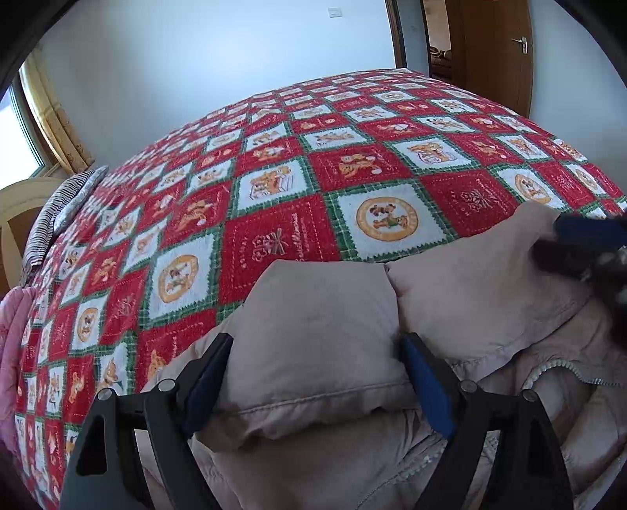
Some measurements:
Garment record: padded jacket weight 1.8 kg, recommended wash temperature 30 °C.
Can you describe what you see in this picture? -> Black gripper fingers are at a beige padded garment in front of a bed with a red, white and green teddy bear patterned cover, with a window on the left and an open wooden door at the back.
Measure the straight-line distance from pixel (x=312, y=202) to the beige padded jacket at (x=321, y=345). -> 15 cm
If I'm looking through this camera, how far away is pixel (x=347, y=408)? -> 7 cm
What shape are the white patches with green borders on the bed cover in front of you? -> Square
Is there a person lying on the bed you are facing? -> No, nobody is.
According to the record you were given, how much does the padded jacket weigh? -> 1.8 kg
